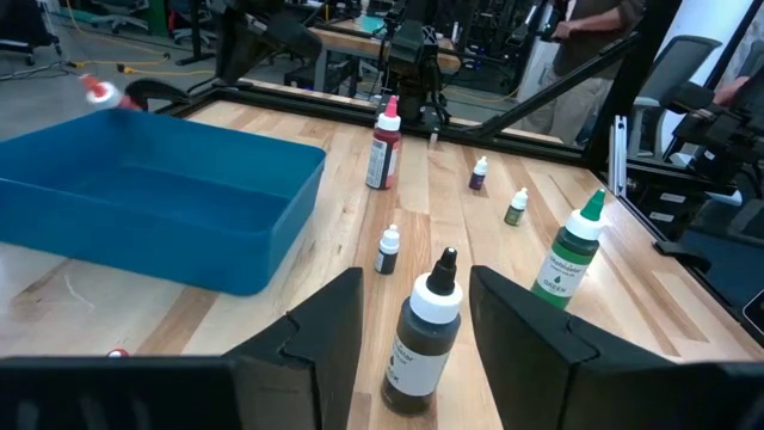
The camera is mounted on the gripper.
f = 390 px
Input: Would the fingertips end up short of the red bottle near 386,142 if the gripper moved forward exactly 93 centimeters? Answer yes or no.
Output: No
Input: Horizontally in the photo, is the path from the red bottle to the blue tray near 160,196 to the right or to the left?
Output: left
